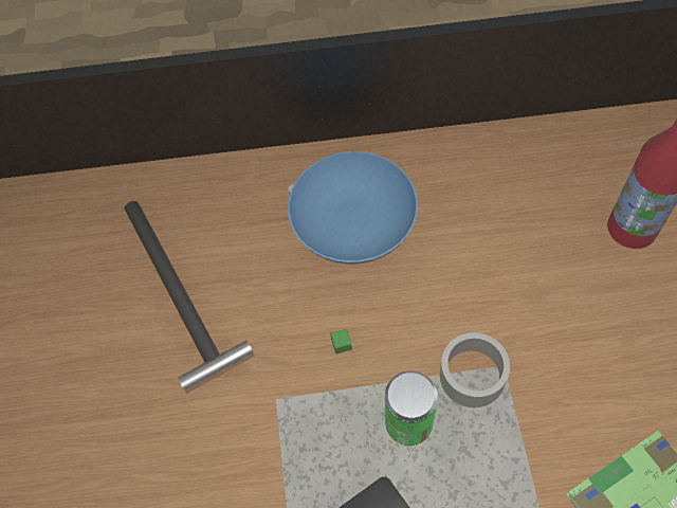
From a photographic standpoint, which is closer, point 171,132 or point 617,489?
point 617,489

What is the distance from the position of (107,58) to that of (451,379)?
5.747ft

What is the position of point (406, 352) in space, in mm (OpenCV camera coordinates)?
(99, 143, 1144)

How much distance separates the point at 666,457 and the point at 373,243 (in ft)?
1.666

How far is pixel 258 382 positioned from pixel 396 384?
0.236 meters

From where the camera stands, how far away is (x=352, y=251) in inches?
48.10

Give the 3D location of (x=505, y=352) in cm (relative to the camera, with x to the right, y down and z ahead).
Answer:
(22.9, 13.6, 108.3)

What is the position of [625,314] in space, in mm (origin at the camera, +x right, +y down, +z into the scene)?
(420, 89, 1153)

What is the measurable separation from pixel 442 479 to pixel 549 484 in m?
0.141

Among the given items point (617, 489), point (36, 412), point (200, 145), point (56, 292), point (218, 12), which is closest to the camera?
point (617, 489)

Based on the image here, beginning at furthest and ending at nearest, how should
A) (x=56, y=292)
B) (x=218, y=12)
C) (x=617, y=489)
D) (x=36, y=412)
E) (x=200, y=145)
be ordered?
(x=218, y=12)
(x=200, y=145)
(x=56, y=292)
(x=36, y=412)
(x=617, y=489)

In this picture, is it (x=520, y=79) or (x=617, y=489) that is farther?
(x=520, y=79)

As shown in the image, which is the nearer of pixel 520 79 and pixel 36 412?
pixel 36 412

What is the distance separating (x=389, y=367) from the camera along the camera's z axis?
1.134m

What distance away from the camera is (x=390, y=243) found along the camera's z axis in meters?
1.207

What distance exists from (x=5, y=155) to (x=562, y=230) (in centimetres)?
89.7

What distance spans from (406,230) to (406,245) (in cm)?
3.8

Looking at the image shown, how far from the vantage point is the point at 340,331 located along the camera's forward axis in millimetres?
1138

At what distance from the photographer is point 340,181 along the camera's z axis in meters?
1.270

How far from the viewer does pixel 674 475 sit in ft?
3.355

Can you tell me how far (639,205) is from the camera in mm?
1111

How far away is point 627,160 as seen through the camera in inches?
50.39

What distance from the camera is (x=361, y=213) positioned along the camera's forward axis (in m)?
1.256
